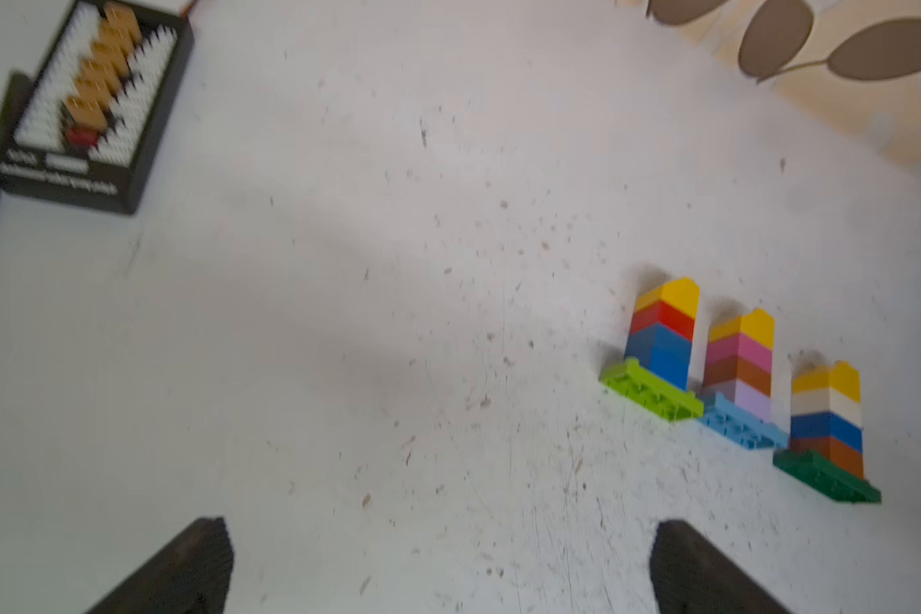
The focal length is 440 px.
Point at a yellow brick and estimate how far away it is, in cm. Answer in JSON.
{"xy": [681, 293], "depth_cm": 33.4}
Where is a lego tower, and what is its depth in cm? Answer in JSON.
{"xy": [650, 375], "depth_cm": 30.0}
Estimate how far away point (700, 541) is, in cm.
8.3
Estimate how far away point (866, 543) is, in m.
0.342
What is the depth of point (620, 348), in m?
0.339
